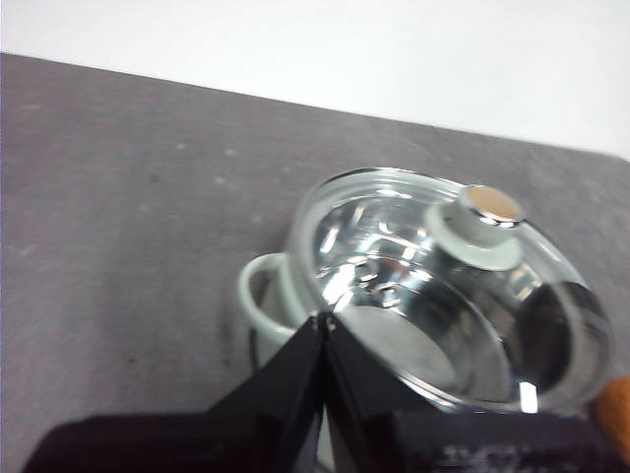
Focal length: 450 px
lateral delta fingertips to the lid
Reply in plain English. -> The horizontal offset in the image from the tool tip to the lid is 11.6 cm to the right.
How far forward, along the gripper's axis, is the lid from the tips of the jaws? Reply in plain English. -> Measured along the approach axis, the fingertips are short of the lid by 27.3 cm.
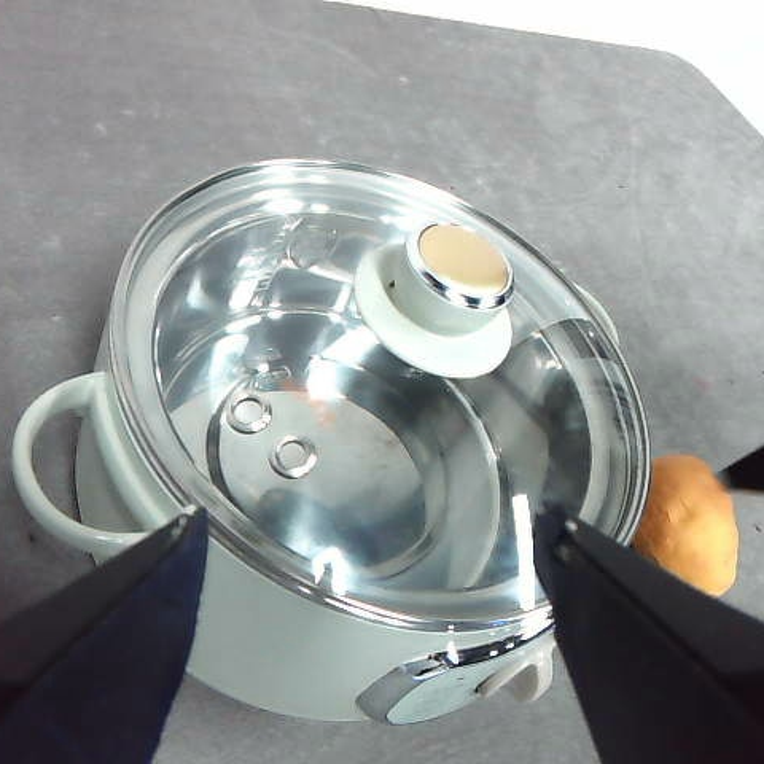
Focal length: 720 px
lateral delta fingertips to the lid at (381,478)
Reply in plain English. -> The horizontal offset in the image from the tool tip to the lid at (381,478) is 0.4 cm to the right.
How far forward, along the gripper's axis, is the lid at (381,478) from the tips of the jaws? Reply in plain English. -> Measured along the approach axis, the fingertips are short of the lid at (381,478) by 25.9 cm.
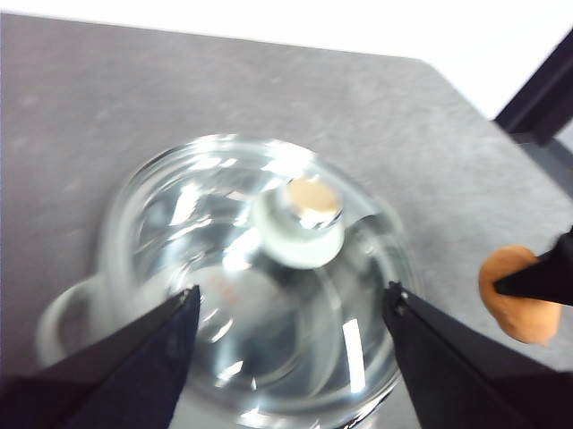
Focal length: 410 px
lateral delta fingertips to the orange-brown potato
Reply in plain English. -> The horizontal offset in the image from the tool tip to the orange-brown potato is 17.6 cm to the right.
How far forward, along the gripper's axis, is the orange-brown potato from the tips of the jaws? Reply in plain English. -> Measured along the approach axis, the fingertips are short of the orange-brown potato by 14.3 cm.
